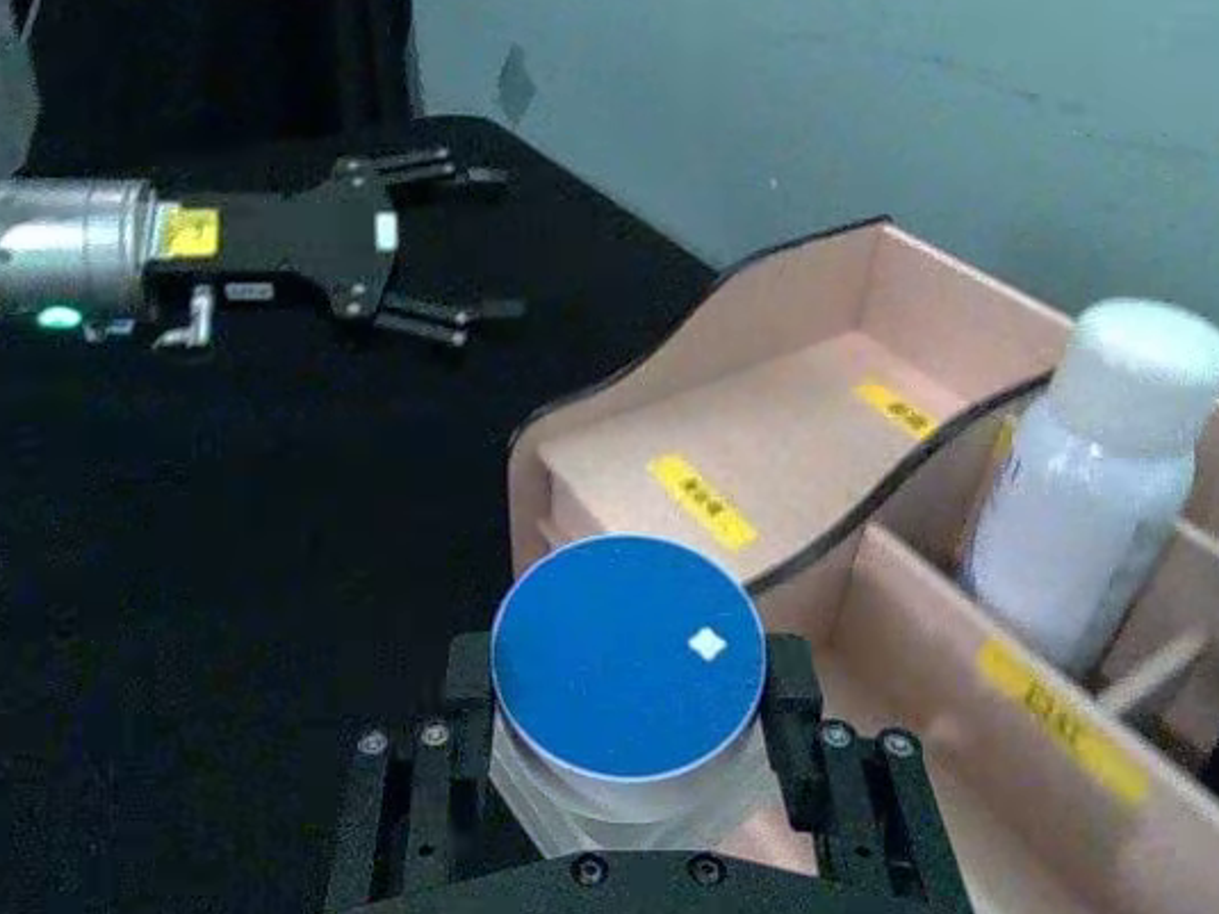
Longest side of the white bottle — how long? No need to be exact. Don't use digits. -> Ten centimetres.
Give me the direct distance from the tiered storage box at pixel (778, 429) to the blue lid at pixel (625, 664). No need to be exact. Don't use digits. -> Twenty-two centimetres.
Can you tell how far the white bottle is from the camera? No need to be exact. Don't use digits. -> Twenty-two centimetres.
